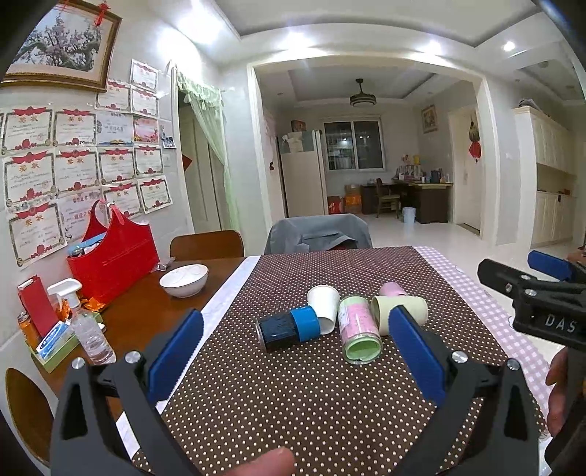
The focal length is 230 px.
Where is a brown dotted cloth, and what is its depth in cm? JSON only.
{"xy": [293, 384], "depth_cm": 31.6}
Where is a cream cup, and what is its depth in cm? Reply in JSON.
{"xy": [414, 306], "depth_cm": 36.2}
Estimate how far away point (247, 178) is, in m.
2.412
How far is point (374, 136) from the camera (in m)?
4.576
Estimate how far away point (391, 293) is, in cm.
43.6
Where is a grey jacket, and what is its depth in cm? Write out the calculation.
Pixel: (317, 232)
Edge pixels: (267, 237), (369, 230)
Apparent span = √((369 − 267)² + (237 − 230)²) = 102 px
Actual span ≈ 50.3 cm
Depth = focal length × actual span ÷ apparent span = 230 × 50.3 ÷ 102 = 113.4 cm
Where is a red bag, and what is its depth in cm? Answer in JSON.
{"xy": [111, 261], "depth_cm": 64.5}
